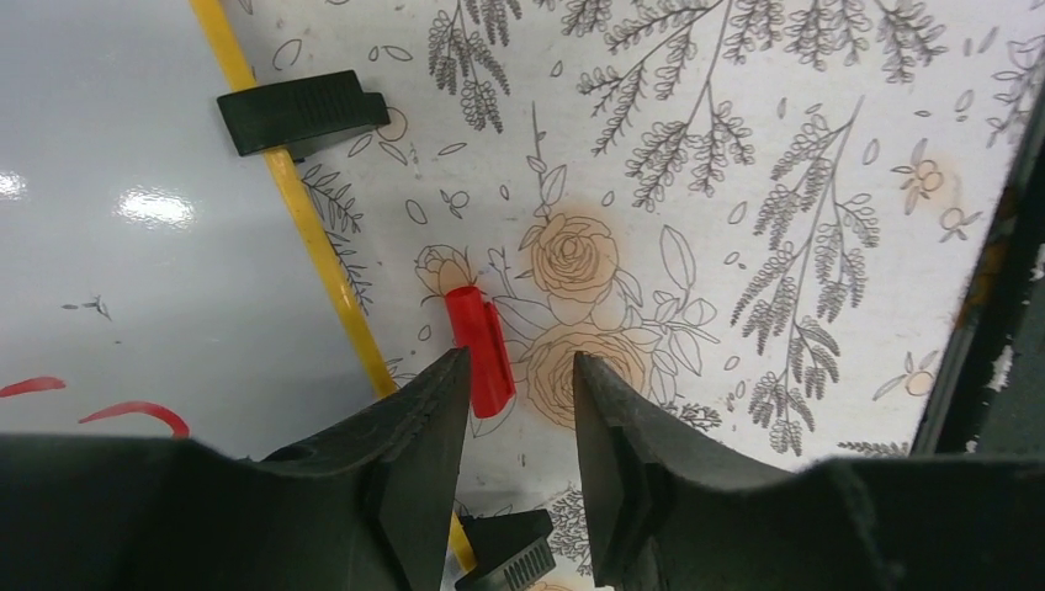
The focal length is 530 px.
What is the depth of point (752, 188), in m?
0.147
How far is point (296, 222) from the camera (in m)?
0.132
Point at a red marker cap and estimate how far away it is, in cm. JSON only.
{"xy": [473, 314], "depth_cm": 16.2}
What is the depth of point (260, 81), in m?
0.149
